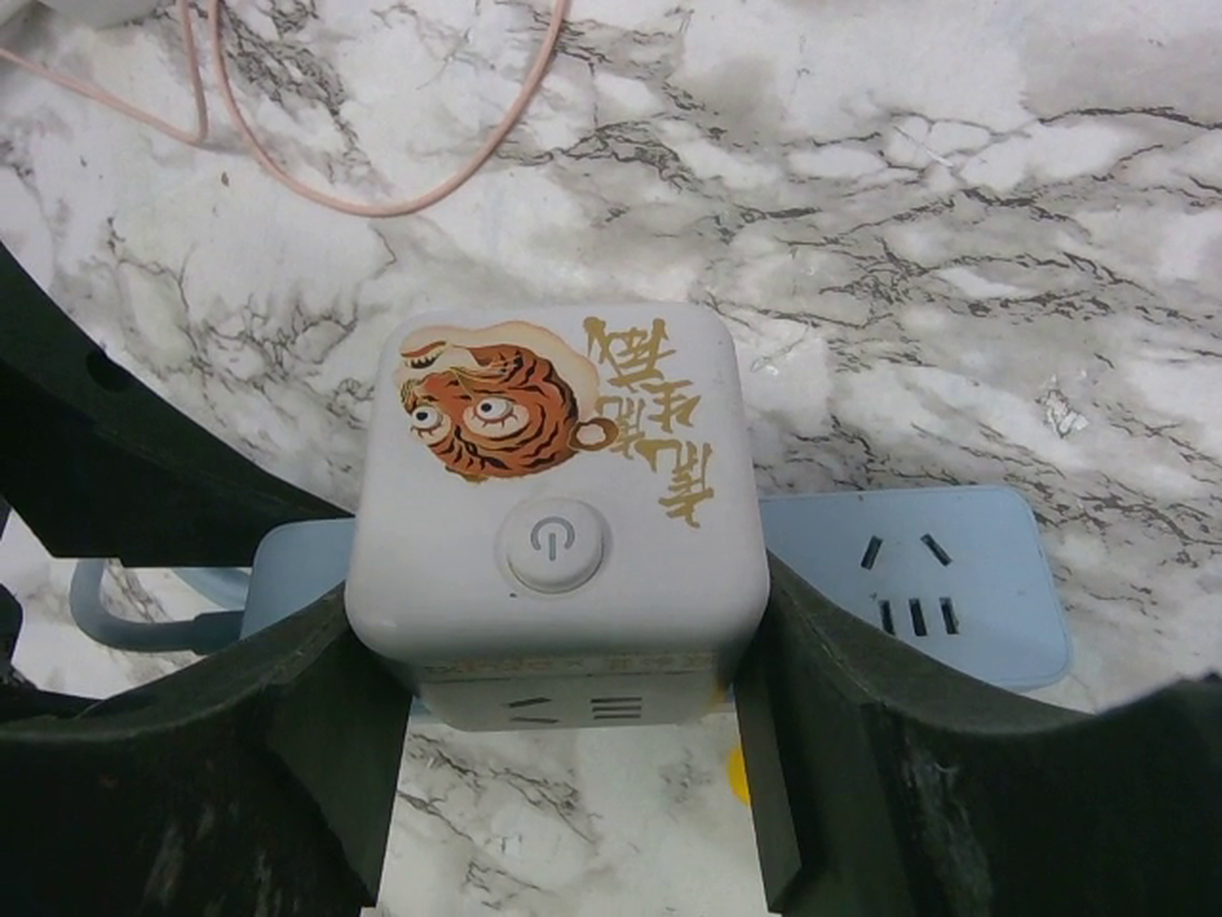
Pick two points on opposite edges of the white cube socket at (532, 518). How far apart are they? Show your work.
Physical size ≈ 5.4 cm
Endpoints: (357, 524), (756, 511)
Size in the image = sqrt((756 - 357)^2 + (524 - 511)^2) = 399 px
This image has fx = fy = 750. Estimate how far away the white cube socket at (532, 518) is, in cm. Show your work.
Distance = focal length * physical size / size in the image = 750 * 5.4 / 399 = 10.2 cm
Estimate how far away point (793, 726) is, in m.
0.104
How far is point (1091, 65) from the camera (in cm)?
17.3
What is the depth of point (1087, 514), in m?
0.176
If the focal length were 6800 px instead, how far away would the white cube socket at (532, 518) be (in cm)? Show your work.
Distance = focal length * physical size / size in the image = 6800 * 5.4 / 399 = 92.0 cm
